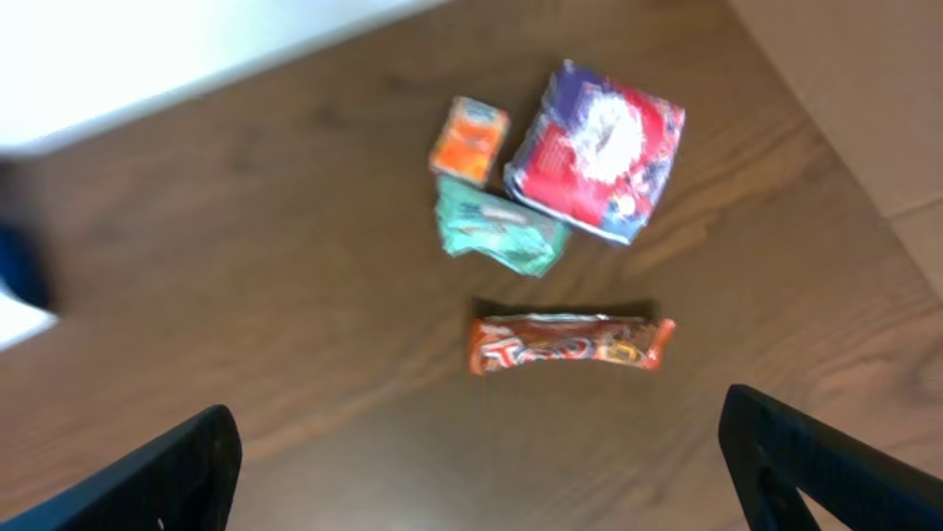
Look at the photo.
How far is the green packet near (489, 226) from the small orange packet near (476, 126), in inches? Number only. 3.8
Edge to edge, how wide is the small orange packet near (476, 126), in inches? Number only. 2.1
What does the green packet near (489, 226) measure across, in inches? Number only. 1.9
